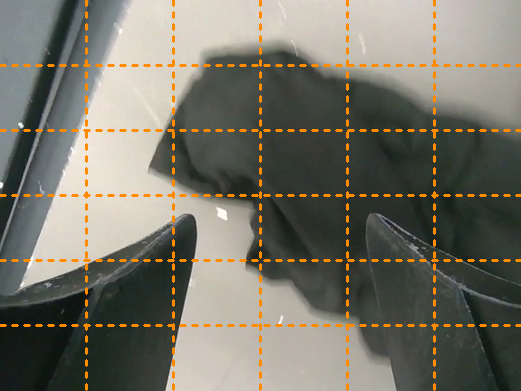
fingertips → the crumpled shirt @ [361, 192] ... 7.2 centimeters
